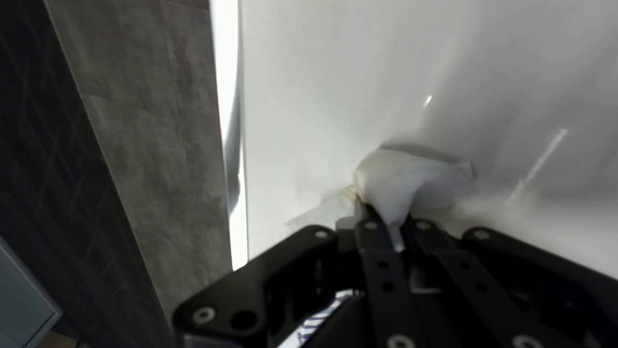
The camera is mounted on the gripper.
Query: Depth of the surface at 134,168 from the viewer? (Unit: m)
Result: 1.786m.
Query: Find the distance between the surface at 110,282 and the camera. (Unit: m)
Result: 2.936m.
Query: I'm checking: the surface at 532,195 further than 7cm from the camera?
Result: Yes.
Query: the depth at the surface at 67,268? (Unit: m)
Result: 2.977m.
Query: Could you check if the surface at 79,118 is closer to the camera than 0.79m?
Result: No.
